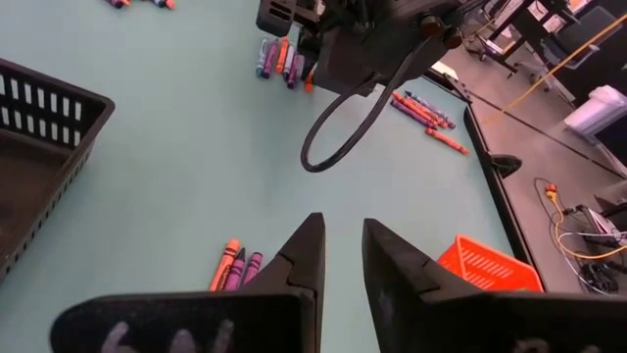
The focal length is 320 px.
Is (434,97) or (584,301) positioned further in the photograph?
(434,97)

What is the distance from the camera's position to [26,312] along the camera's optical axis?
0.568 feet

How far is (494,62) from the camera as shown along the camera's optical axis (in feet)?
13.061

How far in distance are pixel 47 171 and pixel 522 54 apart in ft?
16.434

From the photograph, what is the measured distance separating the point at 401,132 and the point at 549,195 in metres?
2.846

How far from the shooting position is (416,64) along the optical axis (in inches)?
9.93

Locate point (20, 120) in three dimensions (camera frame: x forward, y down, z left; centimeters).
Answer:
(21.1, -3.9, 20.0)

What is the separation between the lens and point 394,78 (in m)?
0.255

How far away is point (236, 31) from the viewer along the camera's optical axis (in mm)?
414

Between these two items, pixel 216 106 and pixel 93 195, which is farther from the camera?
pixel 216 106

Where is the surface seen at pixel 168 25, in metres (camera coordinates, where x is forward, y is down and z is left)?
(0.359, -0.174, 0.171)

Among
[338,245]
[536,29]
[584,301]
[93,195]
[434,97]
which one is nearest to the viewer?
[584,301]

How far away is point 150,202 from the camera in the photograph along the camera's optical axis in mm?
240

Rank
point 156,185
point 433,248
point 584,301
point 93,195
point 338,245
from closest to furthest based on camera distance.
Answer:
1. point 584,301
2. point 93,195
3. point 156,185
4. point 338,245
5. point 433,248

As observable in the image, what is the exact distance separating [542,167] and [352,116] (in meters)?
3.177

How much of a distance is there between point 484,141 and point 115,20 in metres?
0.558

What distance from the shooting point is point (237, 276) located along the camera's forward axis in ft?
0.773

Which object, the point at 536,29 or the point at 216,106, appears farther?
the point at 536,29

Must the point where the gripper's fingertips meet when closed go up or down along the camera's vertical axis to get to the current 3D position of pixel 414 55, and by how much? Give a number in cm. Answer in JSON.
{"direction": "up", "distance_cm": 11.1}

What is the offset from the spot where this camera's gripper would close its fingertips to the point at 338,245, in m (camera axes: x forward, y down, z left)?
(0.193, 0.045, -0.009)

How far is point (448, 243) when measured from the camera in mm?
383

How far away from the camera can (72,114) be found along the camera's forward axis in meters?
0.208

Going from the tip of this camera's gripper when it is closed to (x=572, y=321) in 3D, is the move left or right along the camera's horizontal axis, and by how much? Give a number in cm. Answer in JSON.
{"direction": "right", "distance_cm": 1.9}

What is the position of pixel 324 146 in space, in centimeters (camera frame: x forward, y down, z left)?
(37.1, -3.7, -0.8)

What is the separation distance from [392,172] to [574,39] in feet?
15.546

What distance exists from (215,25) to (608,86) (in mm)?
4959

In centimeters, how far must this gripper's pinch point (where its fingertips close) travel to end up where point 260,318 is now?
7.4
